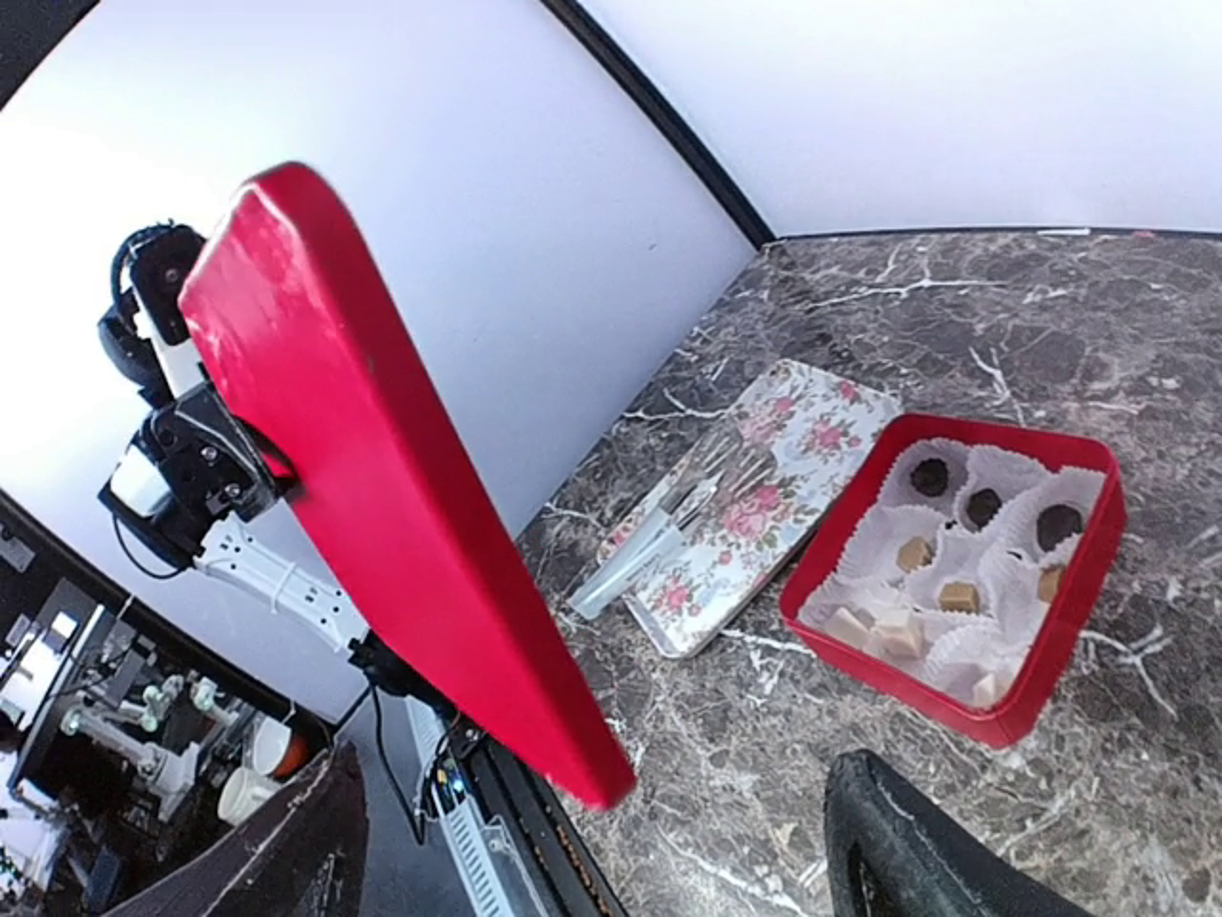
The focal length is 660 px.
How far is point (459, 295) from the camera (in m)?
0.826
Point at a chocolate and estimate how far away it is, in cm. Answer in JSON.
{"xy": [1058, 520], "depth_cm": 33.7}
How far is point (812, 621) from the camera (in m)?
0.429
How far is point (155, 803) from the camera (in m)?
1.104
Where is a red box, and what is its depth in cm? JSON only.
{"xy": [1003, 725], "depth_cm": 27.6}
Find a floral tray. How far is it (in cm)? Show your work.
Location: (816, 419)
Edge pixels: (647, 631), (840, 377)
Size in pixels = sqrt((840 - 647)**2 + (631 - 377)**2) = 319 px
Actual size ~ 30.1 cm
Depth = focal length * actual size / size in pixels = 660 * 30.1 / 319 = 62.3 cm
